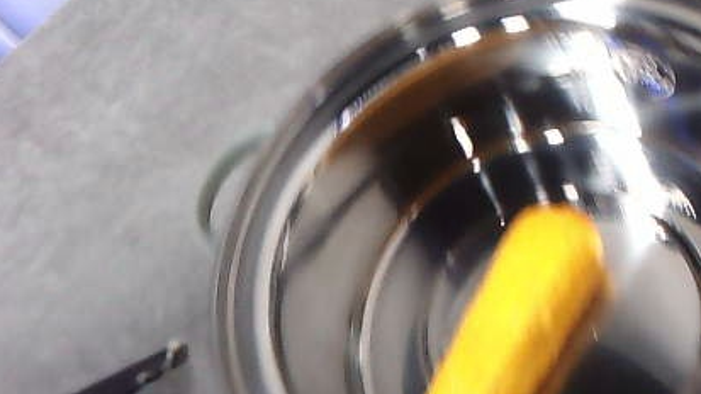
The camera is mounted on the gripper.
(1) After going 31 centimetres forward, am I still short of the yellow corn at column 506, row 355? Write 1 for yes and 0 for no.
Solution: 0
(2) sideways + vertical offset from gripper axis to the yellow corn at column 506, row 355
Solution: The gripper should go 1.7 centimetres right and 8.6 centimetres down.
